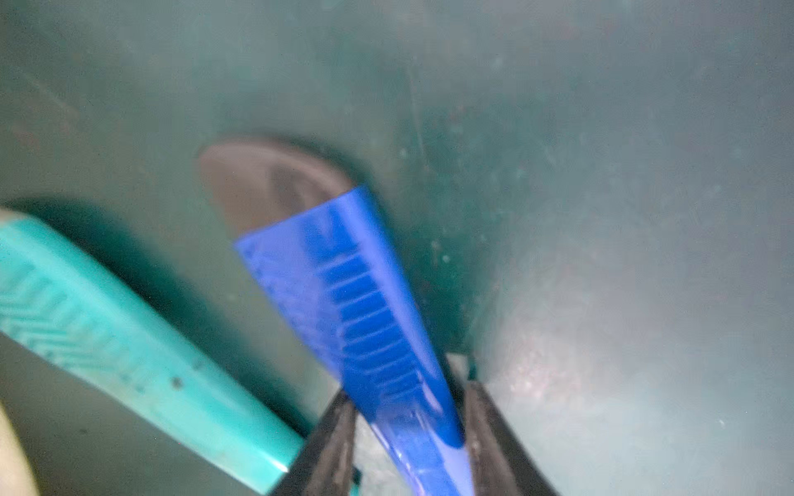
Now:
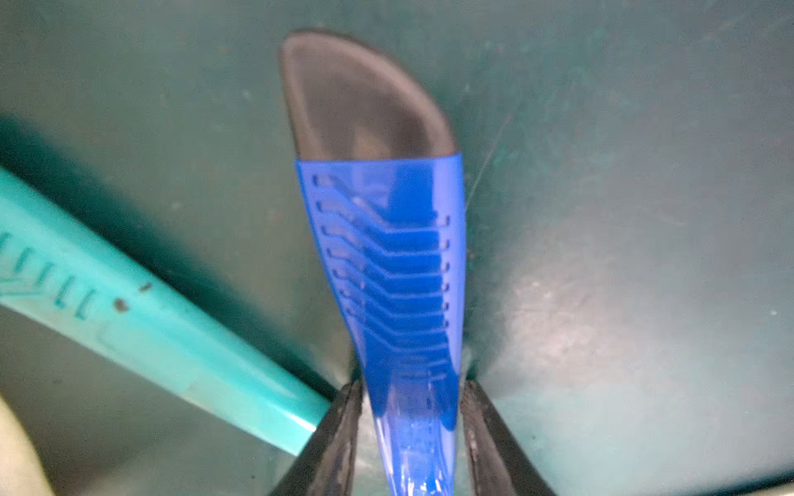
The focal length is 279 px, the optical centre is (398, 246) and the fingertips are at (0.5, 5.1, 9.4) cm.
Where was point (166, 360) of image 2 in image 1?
[205, 430]
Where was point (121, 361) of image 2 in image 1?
[169, 430]
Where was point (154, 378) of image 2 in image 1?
[191, 444]
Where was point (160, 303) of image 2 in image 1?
[208, 379]
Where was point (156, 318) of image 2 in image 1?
[203, 393]
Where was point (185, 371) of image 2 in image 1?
[218, 439]
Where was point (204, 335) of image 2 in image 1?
[238, 408]
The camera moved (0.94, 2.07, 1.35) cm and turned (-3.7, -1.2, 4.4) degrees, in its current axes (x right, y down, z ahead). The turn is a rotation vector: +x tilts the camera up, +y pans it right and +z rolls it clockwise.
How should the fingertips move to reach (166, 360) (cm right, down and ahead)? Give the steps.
Same point in image 1: (205, 430)
Lens distortion: small
Corrected for the turn = (205, 430) rotated by (3.7, 1.2, -4.4) degrees = (234, 416)
Shift in x = 234 - 166 = 68 px
Pixels from centre = 234 - 398 = -164 px
Depth = (focal length · move right - pixels from centre · move ahead) / shift = (279 · 0.94 - (-164) · 1.35) / 68 = (262.26 - (-221.4)) / 68 = 483.66 / 68 = 7.1 cm
Right of the camera ≈ -5.9 cm
Down from the camera ≈ 2.7 cm
Offset = (right, down, depth) - fingertips = (-5.9, 2.7, 7.1) - (0.5, 5.1, 9.4) = (-6.4, -2.4, -2.3) cm
If I closed now, would that point be between the fingertips? no
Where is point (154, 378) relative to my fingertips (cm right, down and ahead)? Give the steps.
Same point in image 1: (191, 444)
Lens distortion: small
Corrected for the turn = (191, 444) rotated by (3.7, 1.2, -4.4) degrees = (223, 429)
Shift in x = 223 - 154 = 69 px
Pixels from centre = 223 - 398 = -175 px
Depth = (focal length · move right - pixels from centre · move ahead) / shift = (279 · 0.94 - (-175) · 1.35) / 69 = (262.26 - (-236.25)) / 69 = 498.51 / 69 = 7.2 cm
Right of the camera ≈ -6.3 cm
Down from the camera ≈ 3.2 cm
Offset = (right, down, depth) - fingertips = (-6.3, 3.2, 7.2) - (0.5, 5.1, 9.4) = (-6.8, -1.9, -2.2) cm
If I closed now, would that point be between the fingertips? no
